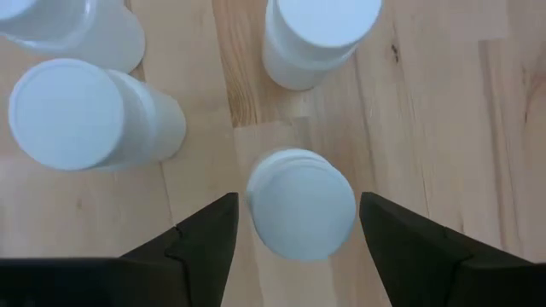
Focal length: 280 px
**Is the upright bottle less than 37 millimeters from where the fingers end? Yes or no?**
Yes

